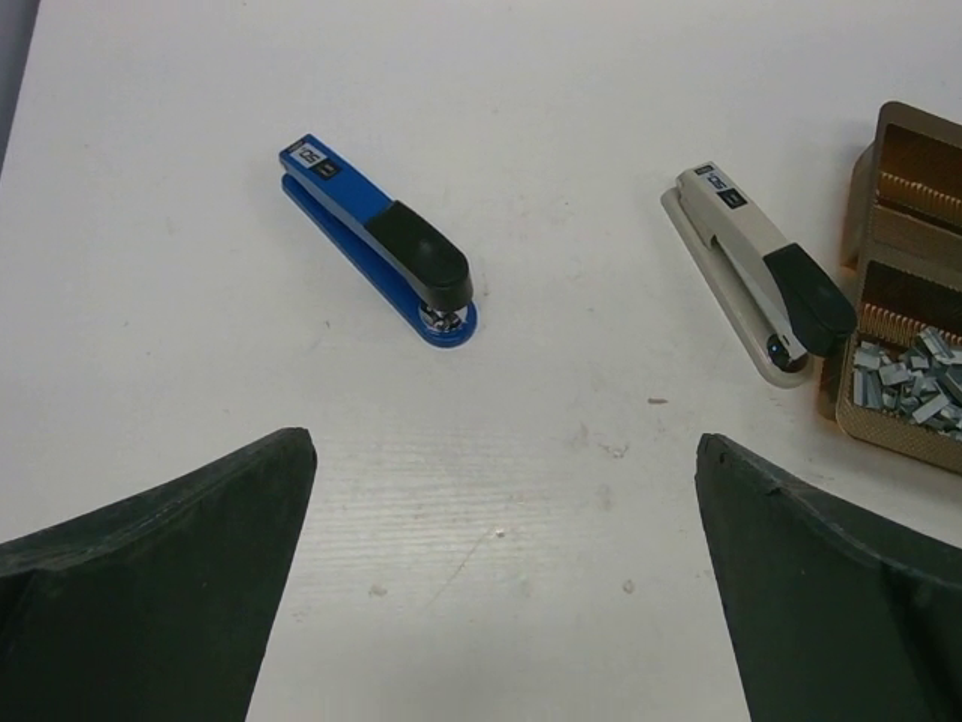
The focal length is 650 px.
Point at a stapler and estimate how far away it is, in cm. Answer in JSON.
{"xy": [788, 309], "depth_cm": 37.5}
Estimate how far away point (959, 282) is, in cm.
39.8
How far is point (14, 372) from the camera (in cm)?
35.3
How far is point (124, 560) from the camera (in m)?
0.079
